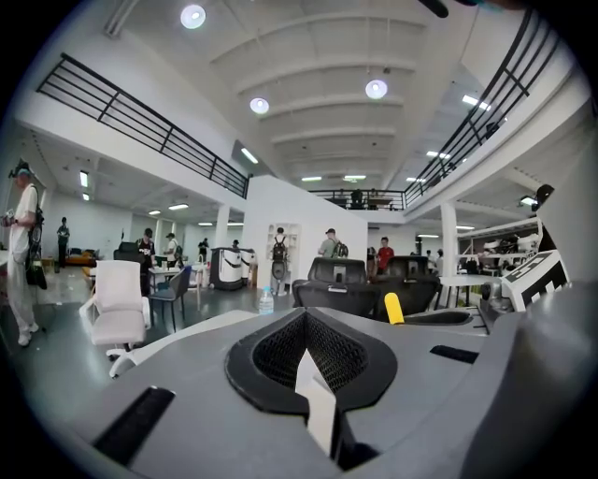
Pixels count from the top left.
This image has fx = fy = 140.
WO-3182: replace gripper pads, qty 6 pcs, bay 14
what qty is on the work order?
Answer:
The work order lists 6 pcs.
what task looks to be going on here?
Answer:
Unclear, no obvious manipulation underway
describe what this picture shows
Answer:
A fisheye view over a grey and black gripper in a large white hall with an upper railing, office chairs, a water bottle, a yellow object and several people in the background.
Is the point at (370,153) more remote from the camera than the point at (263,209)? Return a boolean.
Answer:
True
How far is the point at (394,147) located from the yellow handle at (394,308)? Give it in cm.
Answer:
664
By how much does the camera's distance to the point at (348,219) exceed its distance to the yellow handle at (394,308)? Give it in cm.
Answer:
353
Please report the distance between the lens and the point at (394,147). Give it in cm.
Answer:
439
